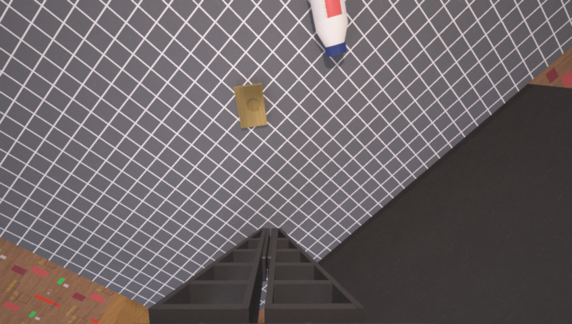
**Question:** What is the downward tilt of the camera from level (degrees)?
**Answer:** Approximately 67 deg

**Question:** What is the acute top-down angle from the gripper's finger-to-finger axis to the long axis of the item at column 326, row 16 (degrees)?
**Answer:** Approximately 75 deg

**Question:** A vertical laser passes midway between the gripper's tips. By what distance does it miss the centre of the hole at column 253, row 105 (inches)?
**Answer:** Approximately 1.6 inches

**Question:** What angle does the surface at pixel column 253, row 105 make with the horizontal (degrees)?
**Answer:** Approximately 0 deg

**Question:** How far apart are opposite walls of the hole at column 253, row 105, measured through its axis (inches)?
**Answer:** Approximately 0.8 inches

